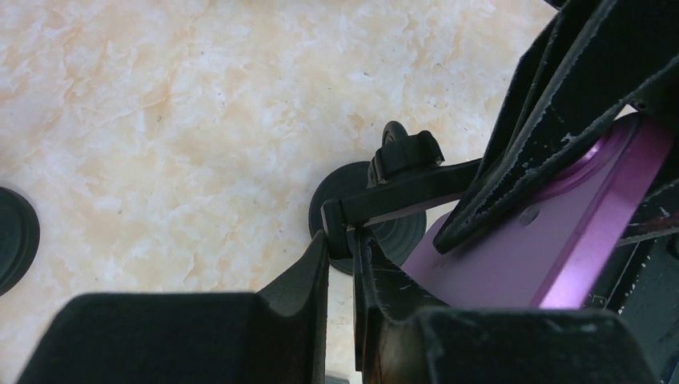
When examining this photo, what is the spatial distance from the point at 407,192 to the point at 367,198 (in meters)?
0.015

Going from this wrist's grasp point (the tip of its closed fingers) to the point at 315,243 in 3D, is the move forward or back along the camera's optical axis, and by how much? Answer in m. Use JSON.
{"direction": "back", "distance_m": 0.024}

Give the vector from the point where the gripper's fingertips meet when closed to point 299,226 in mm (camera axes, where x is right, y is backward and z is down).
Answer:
(-45, -187, 14)

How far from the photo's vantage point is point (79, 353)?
0.098 ft

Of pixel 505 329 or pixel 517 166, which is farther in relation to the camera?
pixel 517 166

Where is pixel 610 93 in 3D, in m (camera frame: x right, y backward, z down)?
(0.053, -0.068, -0.020)

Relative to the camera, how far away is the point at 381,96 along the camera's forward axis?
375 mm

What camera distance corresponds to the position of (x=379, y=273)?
9.5 cm

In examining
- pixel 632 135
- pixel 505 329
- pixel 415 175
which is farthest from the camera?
pixel 415 175

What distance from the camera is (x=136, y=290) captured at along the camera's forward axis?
0.313 meters

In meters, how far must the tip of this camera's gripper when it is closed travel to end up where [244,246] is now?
0.206

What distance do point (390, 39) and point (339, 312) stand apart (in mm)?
300

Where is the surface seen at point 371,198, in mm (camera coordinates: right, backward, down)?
(10, -131, 2)

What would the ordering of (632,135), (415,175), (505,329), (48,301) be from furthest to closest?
(48,301) → (415,175) → (632,135) → (505,329)

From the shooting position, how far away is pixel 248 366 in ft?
0.098

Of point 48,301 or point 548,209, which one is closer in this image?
point 548,209

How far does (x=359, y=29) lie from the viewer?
0.394 metres

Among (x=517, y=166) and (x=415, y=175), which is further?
(x=415, y=175)

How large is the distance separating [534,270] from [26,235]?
0.406 meters

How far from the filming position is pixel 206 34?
0.382 metres

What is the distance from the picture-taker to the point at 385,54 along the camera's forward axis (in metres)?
0.388

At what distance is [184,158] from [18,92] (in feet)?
0.619

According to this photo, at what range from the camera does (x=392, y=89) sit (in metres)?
0.378

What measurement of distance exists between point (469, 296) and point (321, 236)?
0.202ft

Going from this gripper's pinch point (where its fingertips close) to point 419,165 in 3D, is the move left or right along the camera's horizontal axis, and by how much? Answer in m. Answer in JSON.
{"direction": "right", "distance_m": 0.030}

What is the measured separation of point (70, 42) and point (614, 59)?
0.484 meters

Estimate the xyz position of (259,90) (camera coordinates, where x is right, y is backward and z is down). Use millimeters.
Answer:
(-92, -369, -109)
